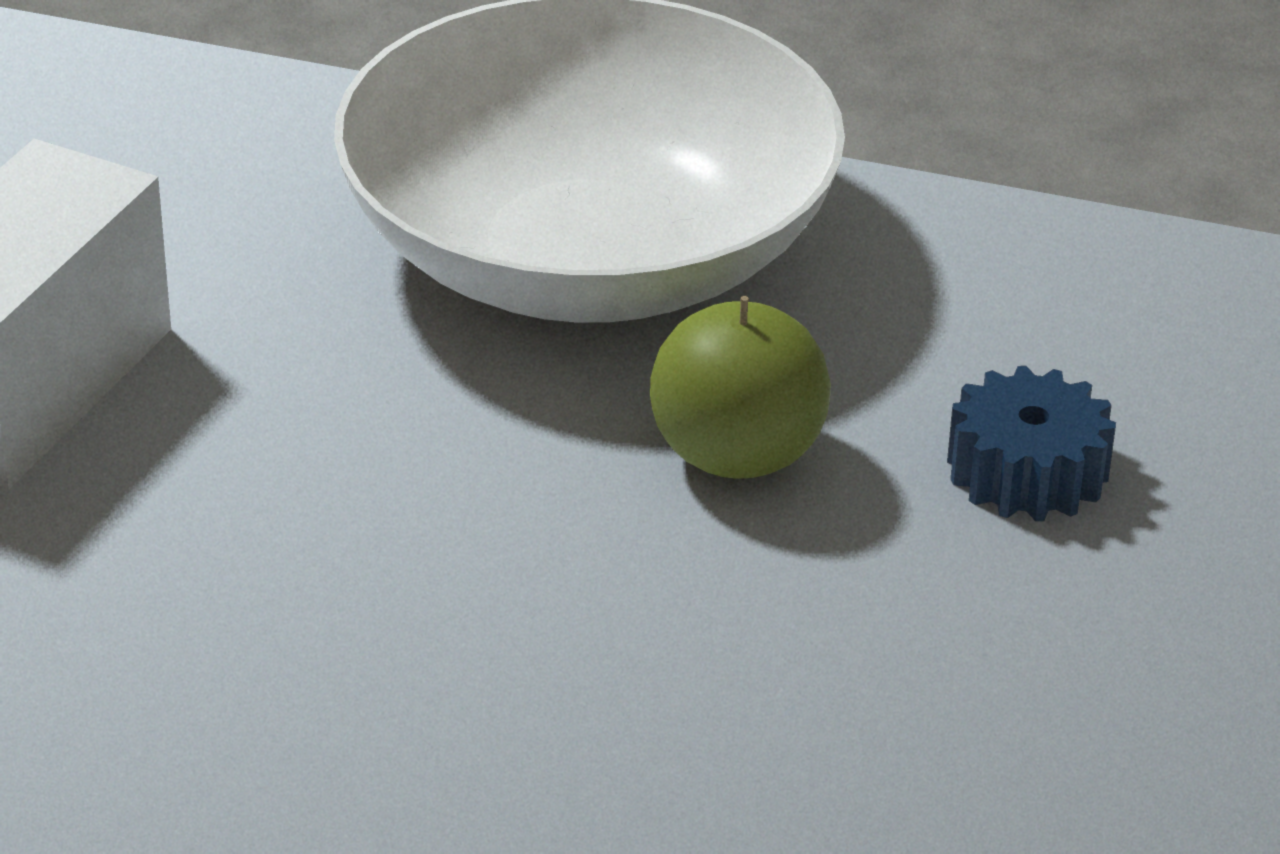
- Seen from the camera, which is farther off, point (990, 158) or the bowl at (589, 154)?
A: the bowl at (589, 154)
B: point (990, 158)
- B: point (990, 158)
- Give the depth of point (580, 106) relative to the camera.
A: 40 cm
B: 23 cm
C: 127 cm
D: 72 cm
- C: 127 cm
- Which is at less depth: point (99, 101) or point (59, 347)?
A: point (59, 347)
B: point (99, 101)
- A: point (59, 347)
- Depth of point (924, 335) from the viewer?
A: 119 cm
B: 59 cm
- A: 119 cm
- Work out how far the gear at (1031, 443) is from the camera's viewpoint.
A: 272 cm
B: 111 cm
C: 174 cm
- B: 111 cm
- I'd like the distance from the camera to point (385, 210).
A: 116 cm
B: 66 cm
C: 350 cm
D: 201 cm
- A: 116 cm
